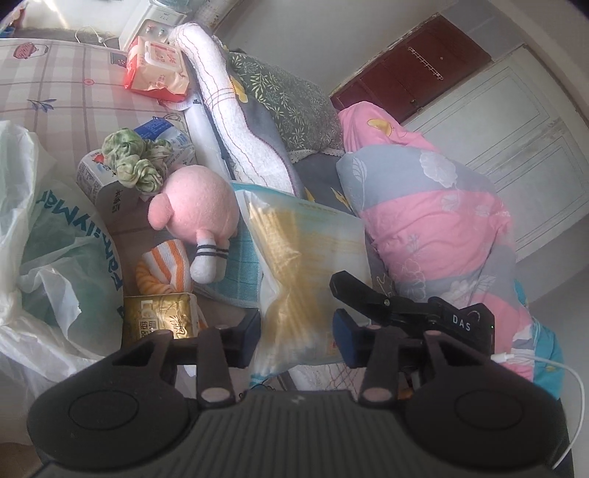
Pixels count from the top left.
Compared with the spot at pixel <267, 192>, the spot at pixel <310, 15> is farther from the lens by 54.6 inches.
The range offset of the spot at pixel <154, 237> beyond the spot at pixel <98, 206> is 2.8 inches.
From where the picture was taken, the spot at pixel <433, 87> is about 79.7 inches away.
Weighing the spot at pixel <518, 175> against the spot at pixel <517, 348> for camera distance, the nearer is the spot at pixel <517, 348>.
